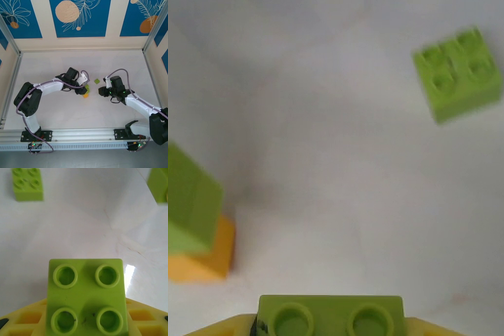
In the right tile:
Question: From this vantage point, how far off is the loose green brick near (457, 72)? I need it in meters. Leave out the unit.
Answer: 0.172

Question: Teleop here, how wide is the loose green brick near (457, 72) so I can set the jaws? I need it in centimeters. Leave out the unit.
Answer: 3.2

